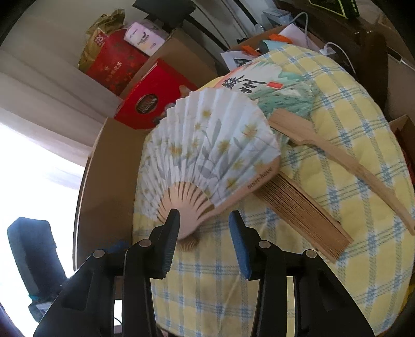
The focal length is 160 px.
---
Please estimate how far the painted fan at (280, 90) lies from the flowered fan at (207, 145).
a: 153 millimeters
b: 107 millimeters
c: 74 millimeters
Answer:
b
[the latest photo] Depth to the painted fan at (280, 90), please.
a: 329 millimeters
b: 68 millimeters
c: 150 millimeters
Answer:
c
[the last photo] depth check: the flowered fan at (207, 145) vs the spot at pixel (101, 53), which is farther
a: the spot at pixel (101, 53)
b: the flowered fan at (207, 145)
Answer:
a
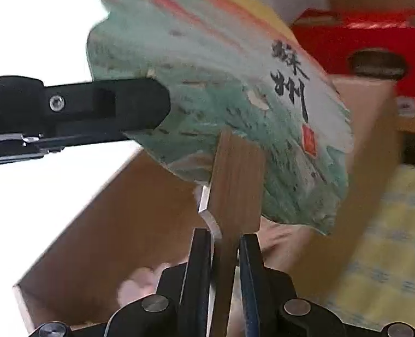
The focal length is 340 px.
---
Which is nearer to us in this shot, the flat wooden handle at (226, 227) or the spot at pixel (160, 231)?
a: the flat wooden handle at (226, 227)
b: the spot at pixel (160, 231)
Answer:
a
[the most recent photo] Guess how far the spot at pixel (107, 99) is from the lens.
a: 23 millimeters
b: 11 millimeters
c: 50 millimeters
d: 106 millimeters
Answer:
d
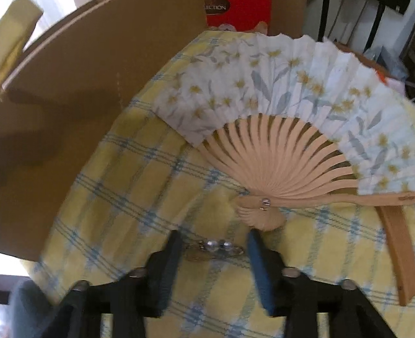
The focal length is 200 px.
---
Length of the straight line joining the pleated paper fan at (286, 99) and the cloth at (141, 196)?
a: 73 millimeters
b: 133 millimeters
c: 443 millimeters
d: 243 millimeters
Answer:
b
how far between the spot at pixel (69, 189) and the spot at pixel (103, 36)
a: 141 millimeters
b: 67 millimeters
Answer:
a
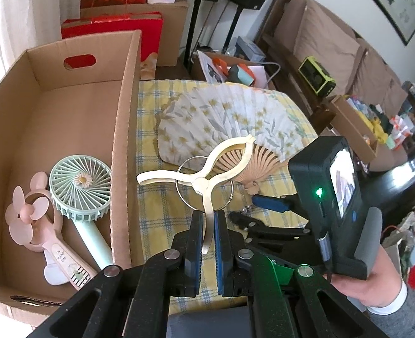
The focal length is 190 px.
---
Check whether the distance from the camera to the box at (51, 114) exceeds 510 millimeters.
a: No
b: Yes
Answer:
a
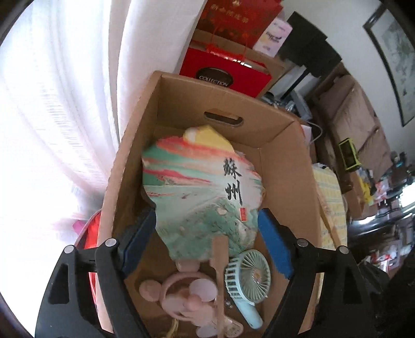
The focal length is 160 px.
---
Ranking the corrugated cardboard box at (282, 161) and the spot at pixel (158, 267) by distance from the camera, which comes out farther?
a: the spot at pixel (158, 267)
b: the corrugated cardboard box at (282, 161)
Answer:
b
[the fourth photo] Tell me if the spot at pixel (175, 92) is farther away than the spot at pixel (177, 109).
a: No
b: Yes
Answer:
b
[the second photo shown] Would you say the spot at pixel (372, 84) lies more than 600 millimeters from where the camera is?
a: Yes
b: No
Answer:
b
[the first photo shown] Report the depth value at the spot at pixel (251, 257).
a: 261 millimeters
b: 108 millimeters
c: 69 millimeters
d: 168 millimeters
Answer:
c
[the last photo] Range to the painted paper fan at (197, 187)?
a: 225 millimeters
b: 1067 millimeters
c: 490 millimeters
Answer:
a
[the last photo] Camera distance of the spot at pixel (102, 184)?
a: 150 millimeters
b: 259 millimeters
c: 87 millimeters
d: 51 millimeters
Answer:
b
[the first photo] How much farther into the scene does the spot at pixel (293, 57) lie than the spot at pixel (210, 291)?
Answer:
22 millimeters
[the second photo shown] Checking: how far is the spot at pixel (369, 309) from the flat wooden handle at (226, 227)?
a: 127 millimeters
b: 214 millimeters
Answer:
b
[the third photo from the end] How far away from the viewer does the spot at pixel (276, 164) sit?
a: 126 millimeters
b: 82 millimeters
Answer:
a
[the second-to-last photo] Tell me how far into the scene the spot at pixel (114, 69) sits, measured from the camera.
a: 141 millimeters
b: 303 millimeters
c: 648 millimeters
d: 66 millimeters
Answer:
b
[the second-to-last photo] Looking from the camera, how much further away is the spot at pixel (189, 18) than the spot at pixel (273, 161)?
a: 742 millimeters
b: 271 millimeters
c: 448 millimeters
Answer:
c
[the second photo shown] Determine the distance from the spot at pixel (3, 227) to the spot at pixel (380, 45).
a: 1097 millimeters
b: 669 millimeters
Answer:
b
